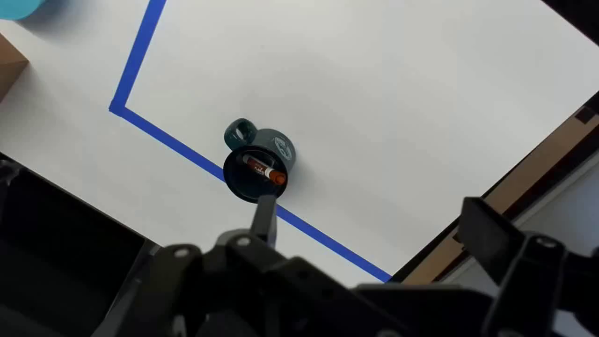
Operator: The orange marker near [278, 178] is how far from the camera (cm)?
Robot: about 51.9 cm
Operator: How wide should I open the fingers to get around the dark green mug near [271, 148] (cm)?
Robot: about 9.7 cm
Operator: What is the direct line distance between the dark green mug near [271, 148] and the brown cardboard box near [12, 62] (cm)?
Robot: about 48.7 cm
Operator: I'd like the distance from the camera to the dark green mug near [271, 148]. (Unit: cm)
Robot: about 52.8 cm
